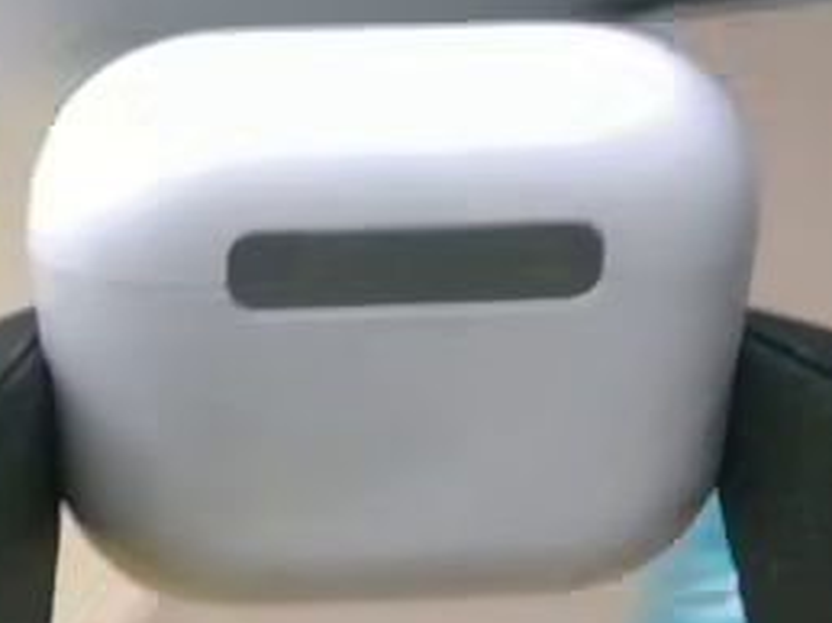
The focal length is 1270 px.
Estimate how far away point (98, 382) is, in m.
0.084
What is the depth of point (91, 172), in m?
0.081
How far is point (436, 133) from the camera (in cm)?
8.0
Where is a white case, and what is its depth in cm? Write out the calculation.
Location: (395, 295)
Edge pixels: (39, 322), (741, 300)
Apparent span = √((741 − 39)² + (322 − 300)²) = 702 px
Physical span ≈ 4.6 cm
Distance from the camera = focal length × physical span / apparent span = 1270 × 4.6 / 702 = 8.3 cm
